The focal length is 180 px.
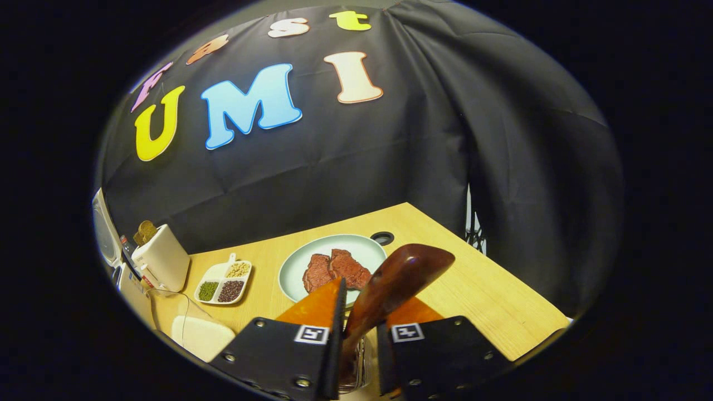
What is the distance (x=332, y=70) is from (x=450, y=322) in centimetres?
72.3

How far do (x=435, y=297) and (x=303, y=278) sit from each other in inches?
8.34

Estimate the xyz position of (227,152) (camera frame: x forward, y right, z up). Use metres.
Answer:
(0.433, -0.409, 0.182)

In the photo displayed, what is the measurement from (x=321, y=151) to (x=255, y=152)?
208 millimetres

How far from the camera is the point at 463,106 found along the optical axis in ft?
1.469

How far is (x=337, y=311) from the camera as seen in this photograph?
0.294 ft

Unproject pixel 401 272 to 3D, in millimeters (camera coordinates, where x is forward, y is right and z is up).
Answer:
(66, 17, -31)

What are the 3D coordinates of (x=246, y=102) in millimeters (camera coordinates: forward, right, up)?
(406, -360, 374)

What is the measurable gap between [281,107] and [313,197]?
0.354 m

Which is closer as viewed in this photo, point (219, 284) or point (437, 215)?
point (219, 284)

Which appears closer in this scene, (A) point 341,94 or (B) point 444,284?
(B) point 444,284

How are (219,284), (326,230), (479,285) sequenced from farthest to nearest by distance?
(326,230)
(219,284)
(479,285)

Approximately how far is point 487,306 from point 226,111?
81.4cm

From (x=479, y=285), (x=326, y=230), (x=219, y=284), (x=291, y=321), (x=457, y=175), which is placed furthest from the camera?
(x=457, y=175)

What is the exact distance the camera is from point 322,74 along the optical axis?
17.73 inches

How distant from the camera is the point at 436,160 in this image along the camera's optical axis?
1.863 feet

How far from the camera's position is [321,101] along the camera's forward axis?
48.1 centimetres

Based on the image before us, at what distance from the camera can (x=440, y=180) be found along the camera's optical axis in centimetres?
58.6

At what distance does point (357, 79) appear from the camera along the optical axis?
48.4 cm

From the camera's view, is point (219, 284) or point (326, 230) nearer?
point (219, 284)

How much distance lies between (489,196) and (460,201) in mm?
127

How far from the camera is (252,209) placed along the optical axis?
50.4 cm

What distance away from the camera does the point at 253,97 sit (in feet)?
1.341
